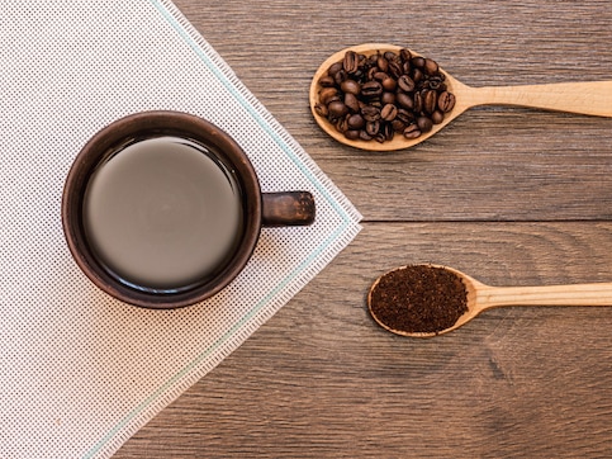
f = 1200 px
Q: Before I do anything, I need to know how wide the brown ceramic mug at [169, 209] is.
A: 9.5 centimetres
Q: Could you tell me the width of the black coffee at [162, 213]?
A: 7.7 centimetres
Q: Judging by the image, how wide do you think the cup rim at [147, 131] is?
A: 9.4 centimetres
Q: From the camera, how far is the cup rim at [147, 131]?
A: 58.6 centimetres
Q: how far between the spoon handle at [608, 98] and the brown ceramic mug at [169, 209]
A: 24.1 centimetres
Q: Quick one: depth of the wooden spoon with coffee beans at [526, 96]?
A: 64.0 centimetres
